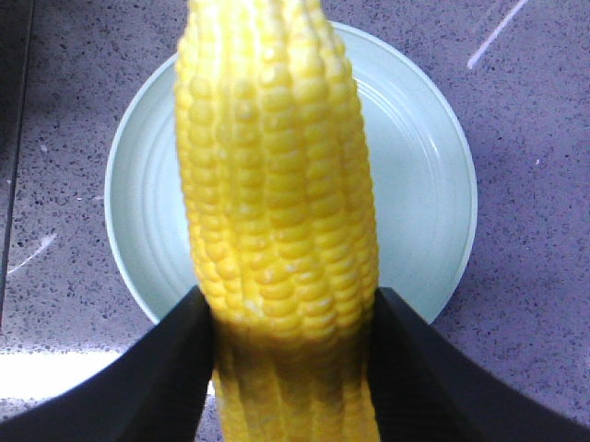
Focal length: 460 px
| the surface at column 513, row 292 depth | 27cm |
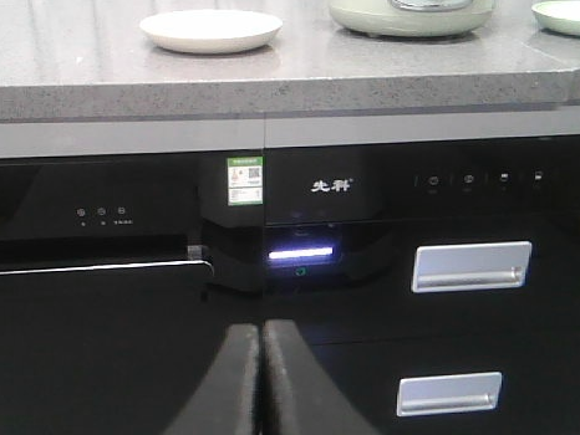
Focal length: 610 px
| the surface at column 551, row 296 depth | 93cm |
